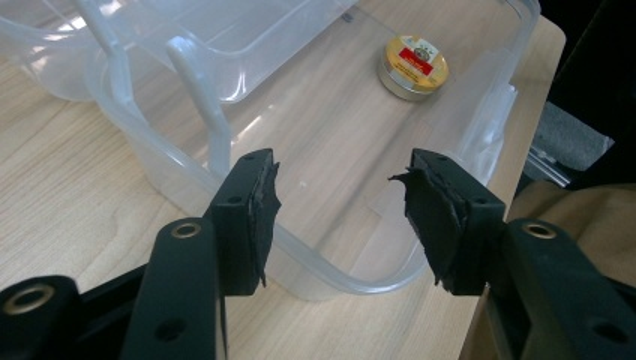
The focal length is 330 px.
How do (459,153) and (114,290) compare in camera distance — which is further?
(459,153)

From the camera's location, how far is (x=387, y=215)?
27.3 cm

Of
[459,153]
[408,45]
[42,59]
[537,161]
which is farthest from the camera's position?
[537,161]

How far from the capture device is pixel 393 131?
31.4cm

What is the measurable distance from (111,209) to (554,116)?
5.874 ft

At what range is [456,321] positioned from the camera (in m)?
0.249

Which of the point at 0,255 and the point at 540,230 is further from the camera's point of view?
the point at 0,255

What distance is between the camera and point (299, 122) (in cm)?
29.1

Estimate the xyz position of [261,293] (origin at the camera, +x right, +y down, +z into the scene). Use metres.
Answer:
(-0.039, 0.077, 0.223)

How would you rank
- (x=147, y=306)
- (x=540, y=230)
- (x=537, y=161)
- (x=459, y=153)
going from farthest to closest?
(x=537, y=161)
(x=459, y=153)
(x=540, y=230)
(x=147, y=306)

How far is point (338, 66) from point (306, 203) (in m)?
0.156

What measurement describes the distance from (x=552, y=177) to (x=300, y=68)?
1.389 meters

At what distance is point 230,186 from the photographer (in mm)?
87

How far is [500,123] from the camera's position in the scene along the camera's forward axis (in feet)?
0.674

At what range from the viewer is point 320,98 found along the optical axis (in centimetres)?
30.8

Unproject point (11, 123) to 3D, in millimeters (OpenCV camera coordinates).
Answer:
(-217, -40, 229)

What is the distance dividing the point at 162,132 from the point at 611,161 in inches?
20.74

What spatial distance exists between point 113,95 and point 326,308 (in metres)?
0.182

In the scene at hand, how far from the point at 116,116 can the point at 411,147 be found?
0.244 meters

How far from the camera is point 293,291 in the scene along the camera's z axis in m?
0.224

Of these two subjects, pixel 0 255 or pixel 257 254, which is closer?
pixel 257 254

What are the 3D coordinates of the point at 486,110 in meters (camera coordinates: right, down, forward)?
(0.113, -0.047, 0.217)

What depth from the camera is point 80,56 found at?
26.2 centimetres
